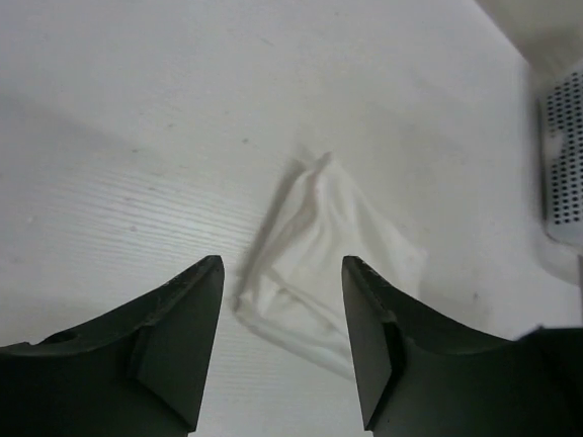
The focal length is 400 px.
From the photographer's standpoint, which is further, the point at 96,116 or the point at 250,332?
the point at 250,332

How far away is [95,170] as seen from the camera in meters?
0.215

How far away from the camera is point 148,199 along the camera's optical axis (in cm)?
23.1

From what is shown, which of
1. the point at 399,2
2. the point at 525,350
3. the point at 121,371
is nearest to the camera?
the point at 525,350

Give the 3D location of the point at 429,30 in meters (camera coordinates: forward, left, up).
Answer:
(0.469, -0.165, 0.225)

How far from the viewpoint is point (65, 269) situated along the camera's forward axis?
0.200m

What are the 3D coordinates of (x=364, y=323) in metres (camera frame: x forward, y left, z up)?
(0.107, -0.020, -0.028)

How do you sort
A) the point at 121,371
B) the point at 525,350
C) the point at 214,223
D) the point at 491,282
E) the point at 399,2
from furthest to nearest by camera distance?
the point at 491,282
the point at 399,2
the point at 214,223
the point at 121,371
the point at 525,350

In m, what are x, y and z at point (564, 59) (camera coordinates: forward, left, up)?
(0.684, -0.478, 0.280)

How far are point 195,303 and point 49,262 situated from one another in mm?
124

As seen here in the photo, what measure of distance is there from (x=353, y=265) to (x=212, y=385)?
0.157 metres

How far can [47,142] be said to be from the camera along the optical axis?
0.202 m

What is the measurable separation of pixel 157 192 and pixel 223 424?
0.148 m

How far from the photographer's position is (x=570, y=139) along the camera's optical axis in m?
0.605

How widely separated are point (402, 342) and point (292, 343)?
0.222 metres

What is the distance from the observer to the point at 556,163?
61.5cm

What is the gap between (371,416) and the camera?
10.1 cm

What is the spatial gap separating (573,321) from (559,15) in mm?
492

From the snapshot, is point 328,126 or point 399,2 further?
point 399,2

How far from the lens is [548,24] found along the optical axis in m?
0.631

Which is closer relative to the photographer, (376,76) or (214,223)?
(214,223)

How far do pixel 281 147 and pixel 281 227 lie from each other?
61 mm

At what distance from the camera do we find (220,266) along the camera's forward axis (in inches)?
5.99
